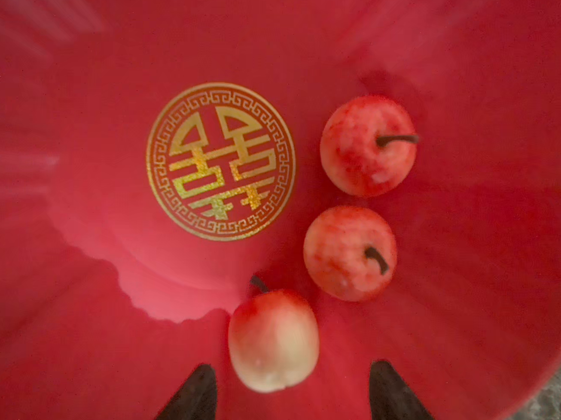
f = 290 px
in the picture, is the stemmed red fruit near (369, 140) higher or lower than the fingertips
Higher.
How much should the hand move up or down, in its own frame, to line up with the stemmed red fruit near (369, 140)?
6.5 cm up.
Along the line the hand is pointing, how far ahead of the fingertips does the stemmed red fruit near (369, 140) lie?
Roughly 3.6 cm.
